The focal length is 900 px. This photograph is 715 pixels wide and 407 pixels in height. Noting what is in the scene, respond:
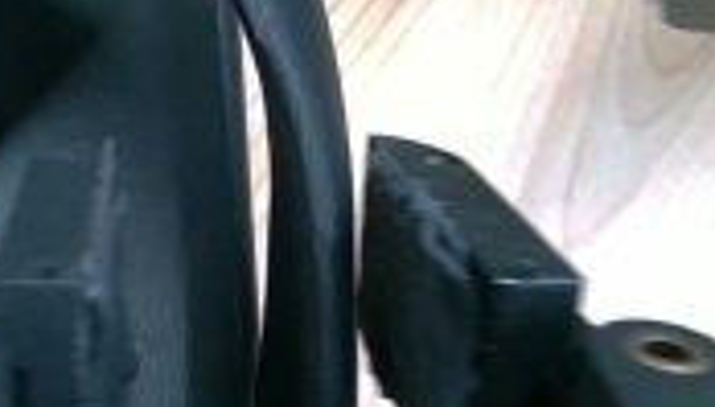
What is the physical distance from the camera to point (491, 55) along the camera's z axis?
0.178 m

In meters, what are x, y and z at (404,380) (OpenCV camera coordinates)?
(0.004, 0.018, 0.093)

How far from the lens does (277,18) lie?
9.1 cm

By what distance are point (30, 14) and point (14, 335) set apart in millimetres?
75

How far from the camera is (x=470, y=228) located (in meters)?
0.084

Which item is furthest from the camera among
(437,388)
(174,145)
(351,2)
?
(351,2)

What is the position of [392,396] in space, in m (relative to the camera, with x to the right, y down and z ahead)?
(0.003, 0.020, 0.097)

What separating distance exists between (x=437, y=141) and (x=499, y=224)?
0.083m

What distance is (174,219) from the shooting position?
13.0 centimetres

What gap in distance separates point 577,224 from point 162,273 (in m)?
0.084

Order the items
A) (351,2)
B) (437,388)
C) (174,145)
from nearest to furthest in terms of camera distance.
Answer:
(437,388), (174,145), (351,2)

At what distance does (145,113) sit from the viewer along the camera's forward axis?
0.134 meters

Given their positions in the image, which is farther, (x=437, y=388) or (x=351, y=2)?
(x=351, y=2)

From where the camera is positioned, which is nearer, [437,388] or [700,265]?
[437,388]

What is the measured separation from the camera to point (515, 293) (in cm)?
7.5

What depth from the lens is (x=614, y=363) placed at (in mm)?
74

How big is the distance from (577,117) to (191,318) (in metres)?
0.092

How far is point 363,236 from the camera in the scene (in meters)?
0.105

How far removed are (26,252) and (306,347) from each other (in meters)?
0.036

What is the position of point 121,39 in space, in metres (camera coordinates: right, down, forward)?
(-0.037, -0.026, 0.135)

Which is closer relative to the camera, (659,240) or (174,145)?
(174,145)

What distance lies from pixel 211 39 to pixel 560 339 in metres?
0.084

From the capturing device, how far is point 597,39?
7.53 inches
